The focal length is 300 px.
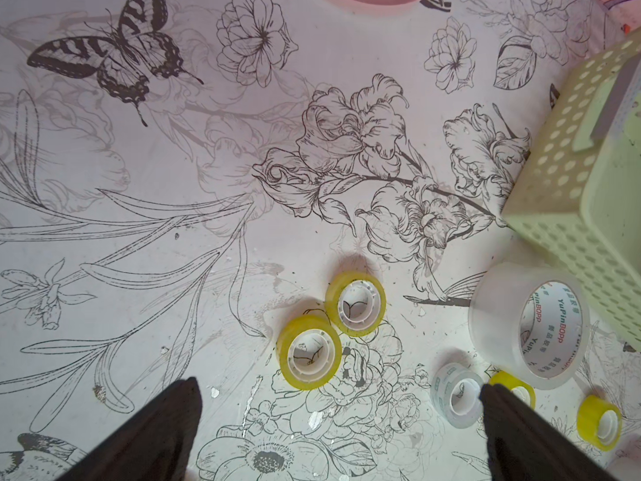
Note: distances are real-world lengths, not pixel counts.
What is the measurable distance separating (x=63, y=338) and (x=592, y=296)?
0.452 m

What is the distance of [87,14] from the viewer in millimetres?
190

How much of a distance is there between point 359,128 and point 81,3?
19.4 cm

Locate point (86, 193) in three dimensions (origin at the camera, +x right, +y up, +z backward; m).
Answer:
(-0.144, 0.028, -0.194)

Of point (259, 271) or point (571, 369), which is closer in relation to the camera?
point (259, 271)

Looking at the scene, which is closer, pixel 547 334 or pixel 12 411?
pixel 12 411

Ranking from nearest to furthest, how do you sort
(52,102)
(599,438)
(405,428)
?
(52,102), (405,428), (599,438)

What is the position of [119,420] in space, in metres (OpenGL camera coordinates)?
(-0.128, -0.108, -0.204)

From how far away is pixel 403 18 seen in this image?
25.0cm

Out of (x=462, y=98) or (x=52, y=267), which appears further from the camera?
(x=462, y=98)

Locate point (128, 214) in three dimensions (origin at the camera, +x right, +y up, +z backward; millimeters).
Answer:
(-123, 16, -200)

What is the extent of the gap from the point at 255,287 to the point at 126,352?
0.286ft

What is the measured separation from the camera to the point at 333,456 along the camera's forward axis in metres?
0.246

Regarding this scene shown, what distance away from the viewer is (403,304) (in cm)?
25.8

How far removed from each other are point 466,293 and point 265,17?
276 millimetres

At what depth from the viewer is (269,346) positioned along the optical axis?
22.9 cm

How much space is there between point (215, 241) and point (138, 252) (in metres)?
0.047

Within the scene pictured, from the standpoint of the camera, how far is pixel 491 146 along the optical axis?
28.0 centimetres

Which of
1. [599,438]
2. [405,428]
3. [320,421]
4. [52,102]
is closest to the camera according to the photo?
[52,102]

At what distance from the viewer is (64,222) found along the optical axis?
191 mm

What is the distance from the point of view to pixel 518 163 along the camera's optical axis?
0.952ft

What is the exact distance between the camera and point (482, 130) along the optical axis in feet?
0.906

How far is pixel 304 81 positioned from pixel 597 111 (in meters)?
0.245
